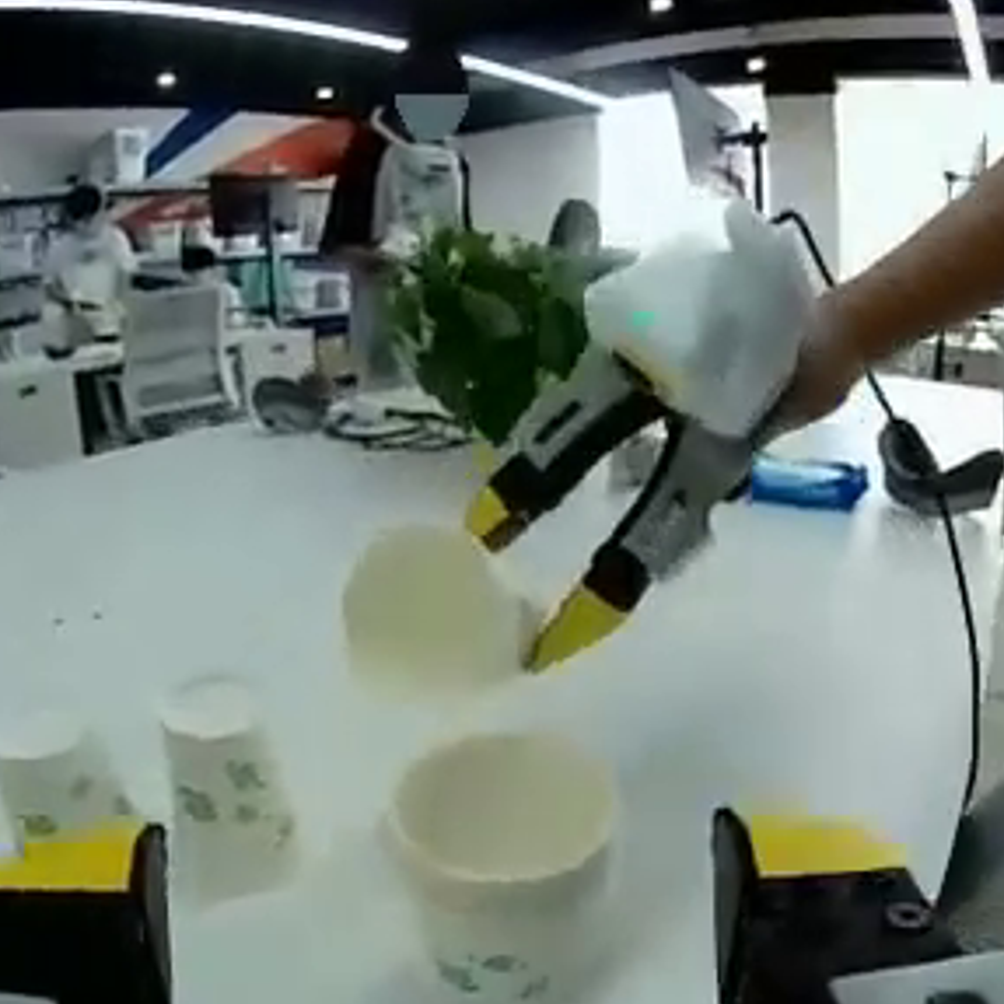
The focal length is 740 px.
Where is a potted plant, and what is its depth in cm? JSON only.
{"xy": [491, 323], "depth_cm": 81.2}
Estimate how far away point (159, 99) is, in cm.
506.3
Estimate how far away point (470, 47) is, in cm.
504.2
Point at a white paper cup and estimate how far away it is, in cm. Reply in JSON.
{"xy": [505, 813], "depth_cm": 23.6}
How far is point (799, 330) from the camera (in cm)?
23.0
